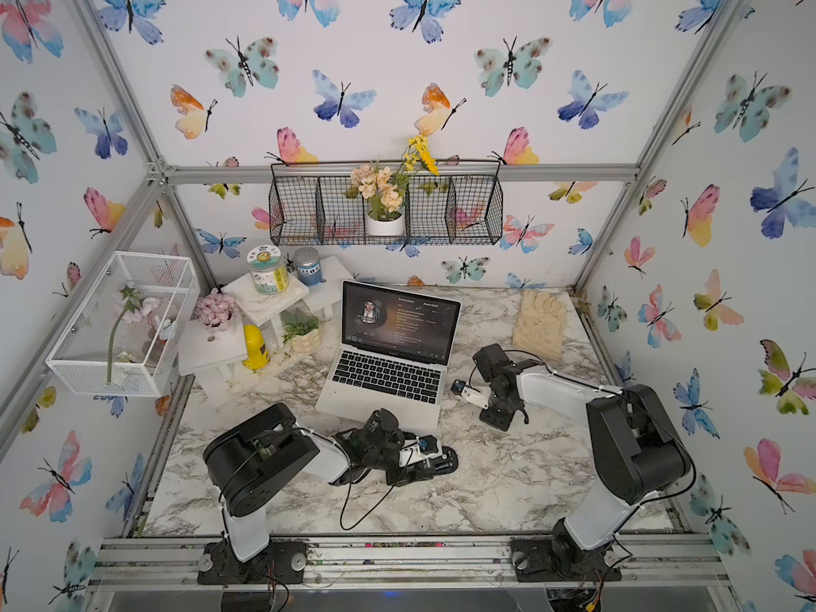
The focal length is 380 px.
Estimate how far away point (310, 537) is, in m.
0.80
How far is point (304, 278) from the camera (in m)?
1.00
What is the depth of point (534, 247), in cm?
114.9
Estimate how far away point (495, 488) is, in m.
0.85
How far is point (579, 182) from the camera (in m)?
1.01
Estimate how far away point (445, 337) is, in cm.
97.9
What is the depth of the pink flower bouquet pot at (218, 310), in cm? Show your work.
Real span ≈ 8.2 cm
Edges: (204, 324), (232, 296)
Span in the image = sqrt((232 - 204)^2 + (324 - 296)^2) = 40 px
Depth = focal length * real span / span in the image = 380 * 8.2 / 40 = 77.9 cm
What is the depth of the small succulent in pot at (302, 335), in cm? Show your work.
Real span ≈ 10.5 cm
Edges: (282, 335), (322, 335)
Span in the image = 322 - 282 = 40 px
Depth = focal length * real span / span in the image = 380 * 10.5 / 40 = 99.8 cm
